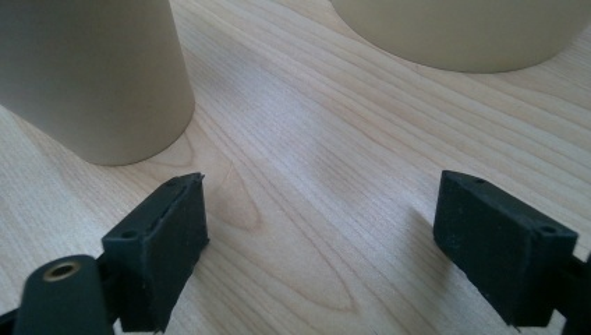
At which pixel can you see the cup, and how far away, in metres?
[89,77], 0.078 metres

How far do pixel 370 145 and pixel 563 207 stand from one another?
0.071 meters

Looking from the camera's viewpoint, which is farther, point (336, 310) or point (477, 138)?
point (477, 138)

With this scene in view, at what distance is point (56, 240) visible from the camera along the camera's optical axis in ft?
0.331

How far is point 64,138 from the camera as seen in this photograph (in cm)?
9.8

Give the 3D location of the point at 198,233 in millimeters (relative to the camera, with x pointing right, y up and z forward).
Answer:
(-27, -18, 84)

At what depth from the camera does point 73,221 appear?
104mm

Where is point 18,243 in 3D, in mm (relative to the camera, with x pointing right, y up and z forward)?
(-92, -25, 100)

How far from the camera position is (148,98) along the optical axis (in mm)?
97

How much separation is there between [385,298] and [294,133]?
0.067 m

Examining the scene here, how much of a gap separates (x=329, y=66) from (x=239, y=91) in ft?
0.143

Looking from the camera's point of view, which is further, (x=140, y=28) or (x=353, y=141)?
(x=353, y=141)

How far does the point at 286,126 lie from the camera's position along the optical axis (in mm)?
124

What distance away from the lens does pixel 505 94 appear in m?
0.133

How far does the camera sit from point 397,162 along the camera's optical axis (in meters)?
0.116

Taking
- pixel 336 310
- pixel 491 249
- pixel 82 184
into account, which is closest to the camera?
pixel 491 249

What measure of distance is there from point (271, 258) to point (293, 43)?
0.104 metres

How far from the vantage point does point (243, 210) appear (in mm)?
106
